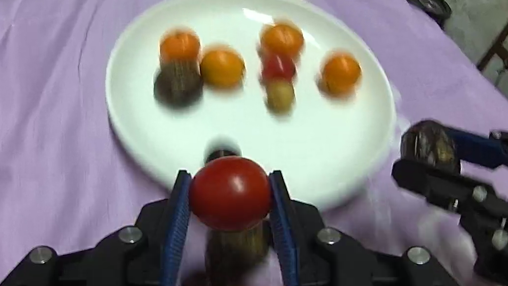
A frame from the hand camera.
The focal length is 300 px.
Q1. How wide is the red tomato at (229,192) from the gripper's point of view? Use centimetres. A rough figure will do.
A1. 3 cm.

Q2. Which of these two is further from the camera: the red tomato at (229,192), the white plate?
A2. The white plate.

